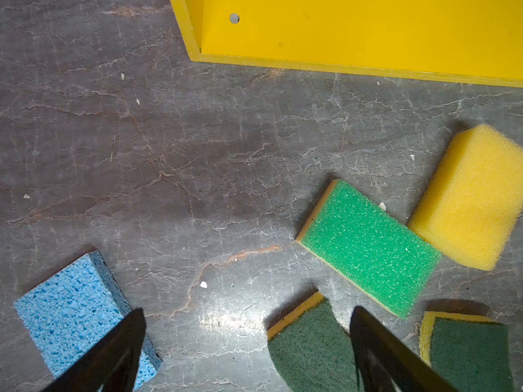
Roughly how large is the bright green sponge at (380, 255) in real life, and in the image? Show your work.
Physical span ≈ 11.7 cm
Edges: (315, 207), (422, 287)
Span in the image = √((422 - 315)² + (287 - 207)²) = 134 px
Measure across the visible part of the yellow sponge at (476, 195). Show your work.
Physical span ≈ 11.5 cm
Edges: (446, 254), (506, 138)
Span in the image = √((506 - 446)² + (254 - 138)²) = 131 px
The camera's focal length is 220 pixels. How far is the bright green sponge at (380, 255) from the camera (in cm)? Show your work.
Depth = focal length · physical span / span in the image = 220 · 11.7 / 134 = 19.2 cm
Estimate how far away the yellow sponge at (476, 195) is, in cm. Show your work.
Depth = focal length · physical span / span in the image = 220 · 11.5 / 131 = 19.3 cm
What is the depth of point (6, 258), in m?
0.21
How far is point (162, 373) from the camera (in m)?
0.21
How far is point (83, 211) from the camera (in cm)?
21.4
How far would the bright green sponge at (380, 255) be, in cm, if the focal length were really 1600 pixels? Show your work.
Depth = focal length · physical span / span in the image = 1600 · 11.7 / 134 = 139.7 cm
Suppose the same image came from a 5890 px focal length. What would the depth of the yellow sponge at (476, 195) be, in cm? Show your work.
Depth = focal length · physical span / span in the image = 5890 · 11.5 / 131 = 517.1 cm
